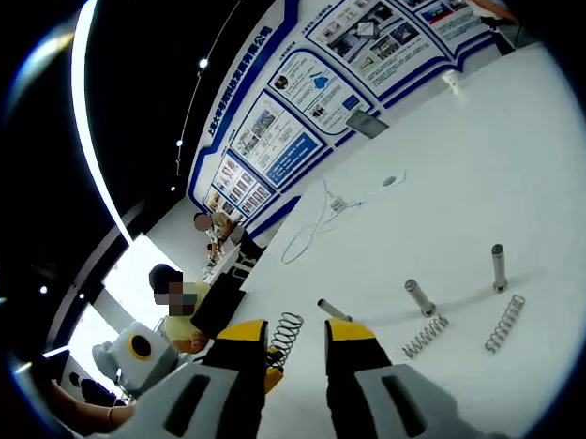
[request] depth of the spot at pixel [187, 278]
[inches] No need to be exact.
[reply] Roughly 157 inches from the viewpoint.
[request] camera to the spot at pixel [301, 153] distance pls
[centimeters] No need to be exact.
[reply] It's roughly 252 centimeters from the lens.
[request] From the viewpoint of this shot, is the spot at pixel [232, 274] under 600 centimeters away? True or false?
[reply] true
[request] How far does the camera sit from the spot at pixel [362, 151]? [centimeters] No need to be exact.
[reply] About 91 centimeters.
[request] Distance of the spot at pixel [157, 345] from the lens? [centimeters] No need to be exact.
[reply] Roughly 13 centimeters.
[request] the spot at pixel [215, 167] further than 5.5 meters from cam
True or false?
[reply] false
